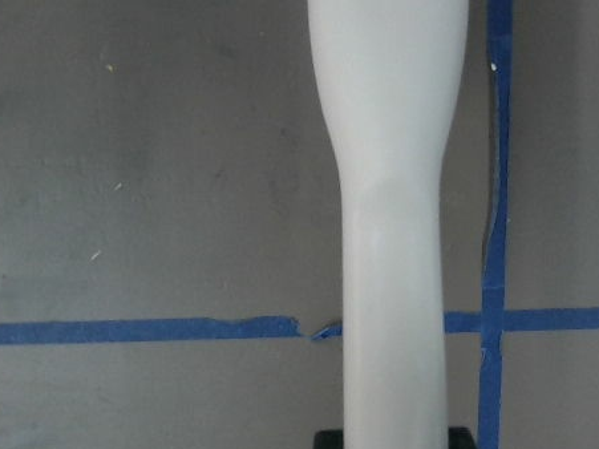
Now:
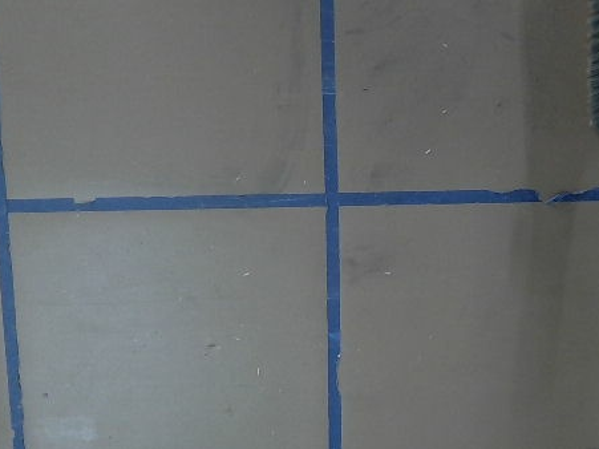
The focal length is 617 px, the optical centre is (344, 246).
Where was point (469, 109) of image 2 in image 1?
[162, 181]
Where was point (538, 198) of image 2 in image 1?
[296, 331]
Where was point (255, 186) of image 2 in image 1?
out of view
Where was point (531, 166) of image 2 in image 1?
[281, 279]
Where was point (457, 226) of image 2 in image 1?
[158, 378]
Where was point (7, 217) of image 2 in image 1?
out of view
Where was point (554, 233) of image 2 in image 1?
[326, 387]
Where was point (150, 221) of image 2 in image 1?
out of view
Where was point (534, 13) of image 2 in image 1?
[270, 7]
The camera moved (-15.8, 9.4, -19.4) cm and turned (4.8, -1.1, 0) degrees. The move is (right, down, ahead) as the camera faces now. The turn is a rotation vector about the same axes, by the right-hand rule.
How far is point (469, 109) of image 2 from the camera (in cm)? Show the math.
In image 1: (162, 181)
Lens distortion: small
Without the rotation = (162, 181) rotated by (-4.8, 1.1, 0) degrees = (176, 233)
Disparity in x = 176 - 469 = -293 px
Pixels from centre = 176 - 344 = -168 px
Depth = (focal length · move right - pixels from centre · move ahead) / disparity = (617 · (-15.8) - (-168) · (-19.4)) / (-293) = (-9748.6 - 3259.2) / (-293) = -13007.8 / (-293) = 44.4 cm
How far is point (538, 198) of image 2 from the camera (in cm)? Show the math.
In image 1: (296, 331)
Lens distortion: small
Without the rotation = (296, 331) rotated by (-4.8, 1.1, 0) degrees = (307, 384)
Disparity in x = 307 - 538 = -231 px
Pixels from centre = 307 - 344 = -37 px
Depth = (focal length · move right - pixels from centre · move ahead) / disparity = (617 · (-15.8) - (-37) · (-19.4)) / (-231) = (-9748.6 - 717.8) / (-231) = -10466.4 / (-231) = 45.3 cm
